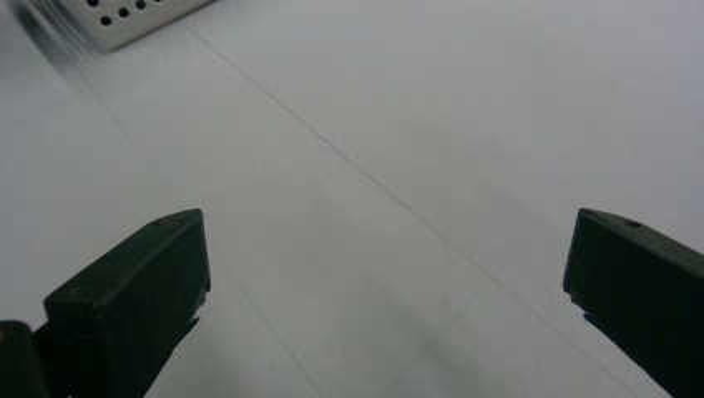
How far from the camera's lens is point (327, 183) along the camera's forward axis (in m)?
0.21

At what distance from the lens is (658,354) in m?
0.07

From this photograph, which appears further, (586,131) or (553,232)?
(586,131)

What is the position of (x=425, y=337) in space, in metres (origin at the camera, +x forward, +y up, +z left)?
(0.160, -0.062, -0.033)

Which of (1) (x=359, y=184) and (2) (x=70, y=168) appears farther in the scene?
(2) (x=70, y=168)

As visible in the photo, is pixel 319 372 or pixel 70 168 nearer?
pixel 319 372

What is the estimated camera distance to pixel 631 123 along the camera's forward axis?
0.22 meters

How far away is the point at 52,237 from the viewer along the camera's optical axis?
0.675 feet

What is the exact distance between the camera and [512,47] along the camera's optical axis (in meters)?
0.27

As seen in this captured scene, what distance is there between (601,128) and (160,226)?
0.798ft

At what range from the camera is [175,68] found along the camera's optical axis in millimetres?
283

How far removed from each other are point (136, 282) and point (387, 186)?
15.6cm

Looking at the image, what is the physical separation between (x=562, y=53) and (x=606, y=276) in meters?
0.24

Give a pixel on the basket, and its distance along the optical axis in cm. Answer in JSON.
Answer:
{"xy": [125, 22], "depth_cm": 29.1}

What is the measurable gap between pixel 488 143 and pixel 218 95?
7.48 inches

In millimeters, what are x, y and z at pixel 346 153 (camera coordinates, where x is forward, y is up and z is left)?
(222, 28, 3)

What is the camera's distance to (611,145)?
0.21m

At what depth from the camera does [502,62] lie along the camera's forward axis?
0.26m
